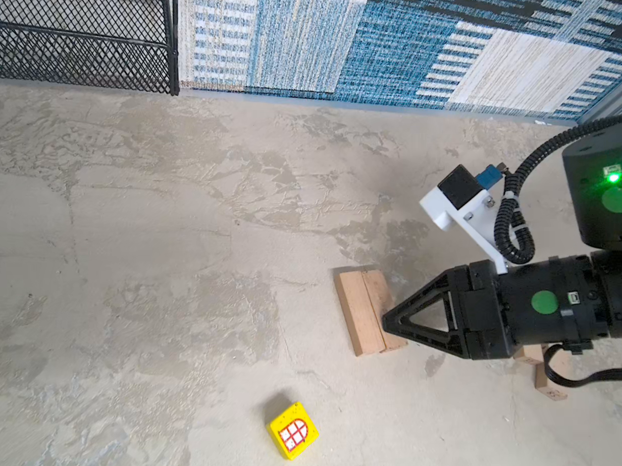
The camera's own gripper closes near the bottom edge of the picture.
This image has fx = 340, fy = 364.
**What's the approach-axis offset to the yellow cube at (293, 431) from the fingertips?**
Something like 0.115 metres.

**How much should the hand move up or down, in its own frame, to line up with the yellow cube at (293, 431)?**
Move the gripper 0.133 metres down.

